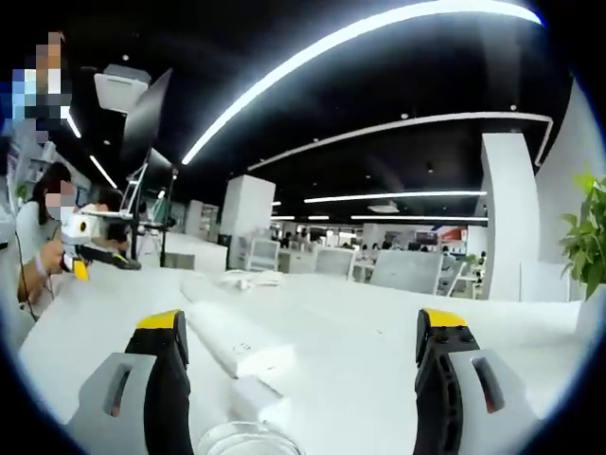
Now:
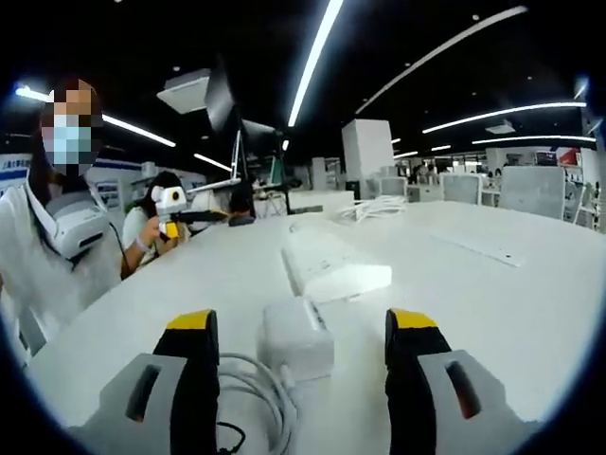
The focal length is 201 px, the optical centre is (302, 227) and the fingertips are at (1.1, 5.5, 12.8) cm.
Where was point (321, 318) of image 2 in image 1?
[272, 388]
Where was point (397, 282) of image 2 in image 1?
[297, 361]
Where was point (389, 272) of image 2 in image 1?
[292, 353]
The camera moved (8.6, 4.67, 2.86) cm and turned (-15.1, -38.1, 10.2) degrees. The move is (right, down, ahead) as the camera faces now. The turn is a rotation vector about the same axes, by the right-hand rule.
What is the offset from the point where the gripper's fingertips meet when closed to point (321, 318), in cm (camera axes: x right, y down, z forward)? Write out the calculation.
Same point in image 1: (272, 388)
Lens distortion: noticeable, but triangulation still works here
With the camera's turn undone = (272, 388) rotated by (15.1, 38.1, -10.2) degrees = (436, 323)
Shift in x = 436 − 321 = 115 px
Pixels from centre = 436 − 302 = 134 px
Depth = (focal length × move right − pixels from centre × move ahead) / shift = (201 × 8.6 − 134 × 2.86) / 115 = (1728.6 − 383.24) / 115 = 1345.36 / 115 = 11.7 cm
Right of the camera ≈ 1.2 cm
Down from the camera ≈ 5.7 cm
From the fingertips = (right, down, depth) − fingertips = (1.2, 5.7, 11.7) − (1.1, 5.5, 12.8) = (0.1, 0.2, -1.1) cm
Would the fingertips close on that exact spot? yes
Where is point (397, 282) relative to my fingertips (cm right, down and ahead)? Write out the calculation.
Same point in image 1: (297, 361)
Lens distortion: too large to triangulate
Depth by eye ≈ 19.4 cm
Right of the camera ≈ 10.3 cm
Down from the camera ≈ 6.0 cm
From the fingertips = (right, down, depth) − fingertips = (10.3, 6.0, 19.4) − (1.1, 5.5, 12.8) = (9.2, 0.5, 6.6) cm
Would the fingertips close on that exact spot? no
